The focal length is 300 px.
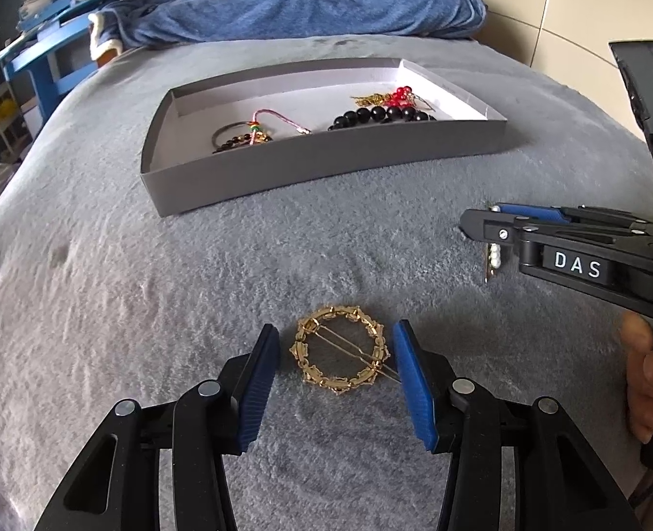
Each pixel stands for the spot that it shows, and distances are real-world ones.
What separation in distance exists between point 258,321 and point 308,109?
0.229m

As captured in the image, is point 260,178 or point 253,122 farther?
point 253,122

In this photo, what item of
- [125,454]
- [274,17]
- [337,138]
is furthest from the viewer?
[274,17]

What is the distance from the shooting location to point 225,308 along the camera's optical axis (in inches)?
5.30

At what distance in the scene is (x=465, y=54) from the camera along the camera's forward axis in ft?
1.931

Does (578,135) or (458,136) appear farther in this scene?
(578,135)

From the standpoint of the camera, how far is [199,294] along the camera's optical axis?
0.139 metres

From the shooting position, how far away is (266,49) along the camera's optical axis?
490mm

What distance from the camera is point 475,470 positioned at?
0.045 meters

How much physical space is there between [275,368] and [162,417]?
0.168 feet

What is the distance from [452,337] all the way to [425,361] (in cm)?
4.4

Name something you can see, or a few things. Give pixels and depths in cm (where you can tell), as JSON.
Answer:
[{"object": "round gold hair clip", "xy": [340, 349], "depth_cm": 12.1}, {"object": "beige wardrobe", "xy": [580, 10]}, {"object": "pearl clip", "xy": [495, 257], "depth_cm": 14.5}, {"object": "blue duvet", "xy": [309, 1]}, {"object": "grey tray", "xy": [328, 160], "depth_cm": 18.4}]

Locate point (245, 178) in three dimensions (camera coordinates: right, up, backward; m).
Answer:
(-0.050, 0.053, -0.173)

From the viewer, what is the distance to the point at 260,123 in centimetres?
25.1

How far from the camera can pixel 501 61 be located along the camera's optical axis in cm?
61.3

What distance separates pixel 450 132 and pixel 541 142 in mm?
180

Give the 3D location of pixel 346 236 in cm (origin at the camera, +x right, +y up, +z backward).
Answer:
(1.1, 1.6, -16.2)

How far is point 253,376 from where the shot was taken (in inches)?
3.27
